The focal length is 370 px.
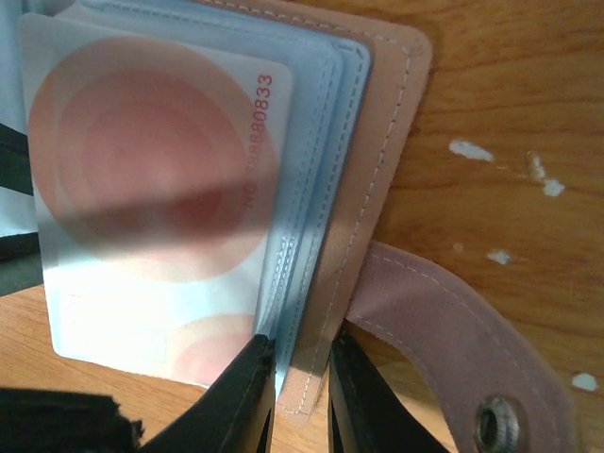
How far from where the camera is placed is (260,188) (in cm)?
7.7

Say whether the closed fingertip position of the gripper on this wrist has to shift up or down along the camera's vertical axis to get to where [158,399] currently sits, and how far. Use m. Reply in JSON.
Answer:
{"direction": "down", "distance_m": 0.038}

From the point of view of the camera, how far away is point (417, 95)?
67mm

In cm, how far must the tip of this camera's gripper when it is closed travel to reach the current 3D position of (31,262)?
7.7

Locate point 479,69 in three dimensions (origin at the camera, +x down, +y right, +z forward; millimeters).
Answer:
(-26, 30, 62)

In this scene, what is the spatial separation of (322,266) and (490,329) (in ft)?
0.12

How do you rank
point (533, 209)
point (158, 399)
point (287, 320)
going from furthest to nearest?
point (158, 399)
point (287, 320)
point (533, 209)

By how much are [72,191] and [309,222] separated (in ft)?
0.18

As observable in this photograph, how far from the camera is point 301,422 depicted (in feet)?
0.36

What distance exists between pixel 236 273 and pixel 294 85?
0.142ft

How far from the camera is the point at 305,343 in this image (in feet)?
0.30

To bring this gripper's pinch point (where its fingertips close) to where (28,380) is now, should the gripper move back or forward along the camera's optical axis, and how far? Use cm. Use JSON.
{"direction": "forward", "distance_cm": 10.7}

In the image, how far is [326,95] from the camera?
0.07m

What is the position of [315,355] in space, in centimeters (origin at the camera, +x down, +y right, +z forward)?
(3.3, 0.4, 9.3)

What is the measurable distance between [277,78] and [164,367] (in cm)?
8.1

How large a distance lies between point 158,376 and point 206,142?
0.07 meters

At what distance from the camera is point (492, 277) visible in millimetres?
73

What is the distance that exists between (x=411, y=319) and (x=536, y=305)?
2.4 centimetres

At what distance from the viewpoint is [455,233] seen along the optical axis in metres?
0.07

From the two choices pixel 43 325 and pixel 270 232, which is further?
pixel 43 325

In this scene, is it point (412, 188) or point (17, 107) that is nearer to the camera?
point (412, 188)

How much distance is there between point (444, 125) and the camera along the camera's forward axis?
0.221 feet

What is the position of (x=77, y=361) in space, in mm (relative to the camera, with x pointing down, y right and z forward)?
(63, -103, 168)

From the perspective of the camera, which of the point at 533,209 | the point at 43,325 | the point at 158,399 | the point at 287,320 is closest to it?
the point at 533,209

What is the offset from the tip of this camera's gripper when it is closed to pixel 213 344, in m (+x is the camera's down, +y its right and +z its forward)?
(-0.001, -0.024, 0.000)

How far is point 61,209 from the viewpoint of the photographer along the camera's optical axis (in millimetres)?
86
